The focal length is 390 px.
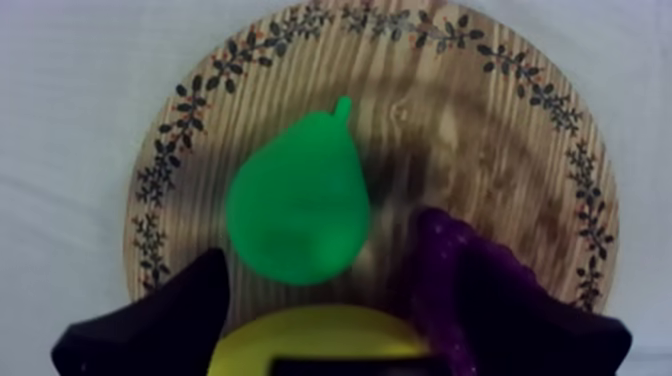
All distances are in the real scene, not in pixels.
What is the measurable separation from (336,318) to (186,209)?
0.11 metres

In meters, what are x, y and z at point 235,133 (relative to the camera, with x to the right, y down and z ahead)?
(-0.057, -0.032, 0.213)

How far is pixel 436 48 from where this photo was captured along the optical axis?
205 millimetres

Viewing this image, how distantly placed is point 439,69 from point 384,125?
0.05 metres

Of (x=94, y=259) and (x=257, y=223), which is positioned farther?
(x=94, y=259)

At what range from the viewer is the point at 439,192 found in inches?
8.78

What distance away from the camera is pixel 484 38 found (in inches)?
7.97

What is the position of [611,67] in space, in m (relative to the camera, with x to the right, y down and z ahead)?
(0.194, -0.087, 0.211)

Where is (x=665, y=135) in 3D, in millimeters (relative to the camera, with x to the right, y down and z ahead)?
(253, -42, 213)

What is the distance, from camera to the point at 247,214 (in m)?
0.17

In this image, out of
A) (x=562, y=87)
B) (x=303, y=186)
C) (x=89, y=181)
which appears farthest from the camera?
(x=89, y=181)

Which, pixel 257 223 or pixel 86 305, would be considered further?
pixel 86 305

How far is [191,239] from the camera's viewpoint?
0.22 meters

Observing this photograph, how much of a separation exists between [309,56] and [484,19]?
0.11m

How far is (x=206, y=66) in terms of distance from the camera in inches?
8.05

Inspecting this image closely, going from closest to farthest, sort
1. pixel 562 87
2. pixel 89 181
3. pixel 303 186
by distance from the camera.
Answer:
pixel 303 186 < pixel 562 87 < pixel 89 181

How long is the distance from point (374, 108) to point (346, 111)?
1.7 centimetres

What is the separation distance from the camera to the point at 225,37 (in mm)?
222

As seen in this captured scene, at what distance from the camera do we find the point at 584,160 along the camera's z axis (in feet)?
0.69

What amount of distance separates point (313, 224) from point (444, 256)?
0.07 m

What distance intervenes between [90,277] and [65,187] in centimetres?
7.0

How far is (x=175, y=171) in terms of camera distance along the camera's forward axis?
0.701 ft
